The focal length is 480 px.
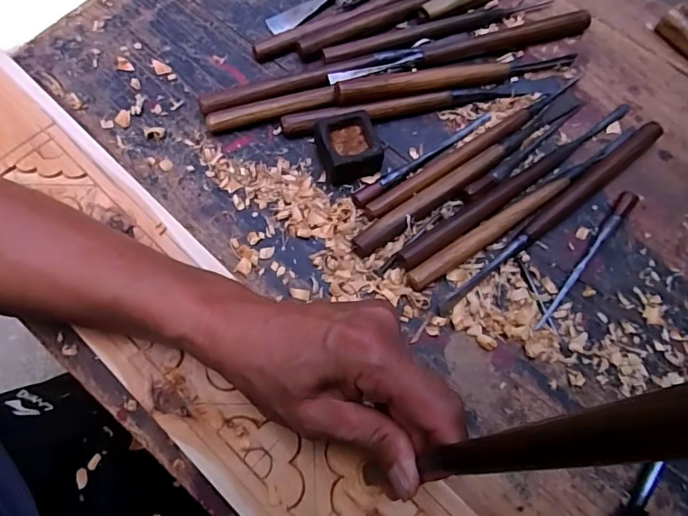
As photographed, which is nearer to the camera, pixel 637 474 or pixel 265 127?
pixel 637 474

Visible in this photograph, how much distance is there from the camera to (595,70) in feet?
1.451

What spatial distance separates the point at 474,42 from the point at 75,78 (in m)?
0.358

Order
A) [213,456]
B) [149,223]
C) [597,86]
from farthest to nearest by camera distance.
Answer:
1. [597,86]
2. [149,223]
3. [213,456]

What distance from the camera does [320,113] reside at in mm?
401

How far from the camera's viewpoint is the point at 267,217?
1.249 feet

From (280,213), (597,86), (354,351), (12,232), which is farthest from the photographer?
(597,86)

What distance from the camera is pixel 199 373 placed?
1.010ft

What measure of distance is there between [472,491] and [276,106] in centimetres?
32.8

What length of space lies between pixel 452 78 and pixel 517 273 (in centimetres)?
17.9

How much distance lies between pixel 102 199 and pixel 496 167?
1.008 ft

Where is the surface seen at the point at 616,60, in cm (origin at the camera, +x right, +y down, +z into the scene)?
(25.6, -18.5, 44.7)

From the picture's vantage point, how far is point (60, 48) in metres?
0.432

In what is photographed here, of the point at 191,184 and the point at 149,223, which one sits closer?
the point at 149,223

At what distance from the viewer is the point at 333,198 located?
1.271ft

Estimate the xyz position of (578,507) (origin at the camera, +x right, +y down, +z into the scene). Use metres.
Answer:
(0.156, 0.166, 0.317)

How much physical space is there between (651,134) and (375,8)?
10.57 inches

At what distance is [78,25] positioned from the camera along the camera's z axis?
446mm

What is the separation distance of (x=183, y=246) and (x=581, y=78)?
0.381m

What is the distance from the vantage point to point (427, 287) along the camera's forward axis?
0.362 meters

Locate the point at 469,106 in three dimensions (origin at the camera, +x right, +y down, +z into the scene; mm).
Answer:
(111, -135, 423)

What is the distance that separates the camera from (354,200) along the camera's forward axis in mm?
379

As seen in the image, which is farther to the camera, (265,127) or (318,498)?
(265,127)
